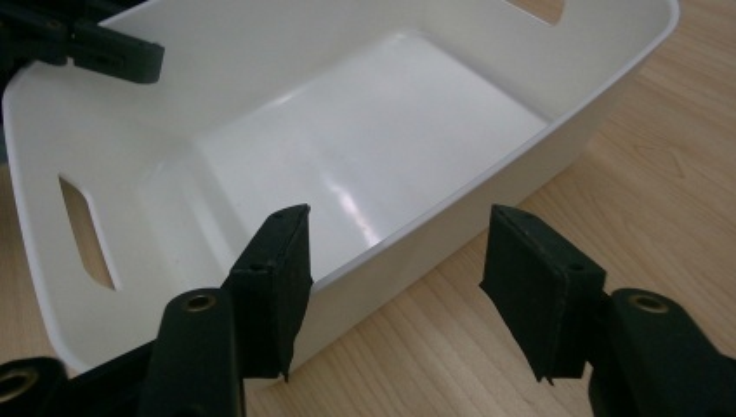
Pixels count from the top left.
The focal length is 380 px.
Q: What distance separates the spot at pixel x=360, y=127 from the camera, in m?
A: 0.266
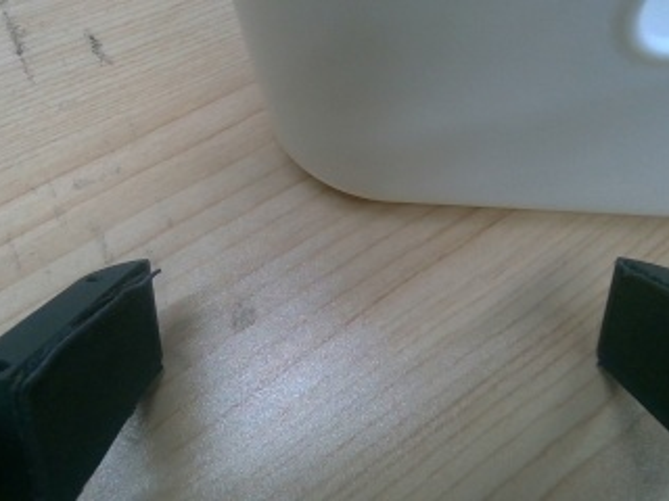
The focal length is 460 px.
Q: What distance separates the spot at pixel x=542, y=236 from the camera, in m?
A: 0.112
